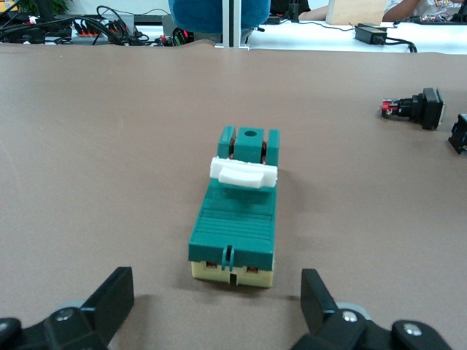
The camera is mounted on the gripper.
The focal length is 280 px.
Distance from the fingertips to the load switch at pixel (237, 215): 44 mm.
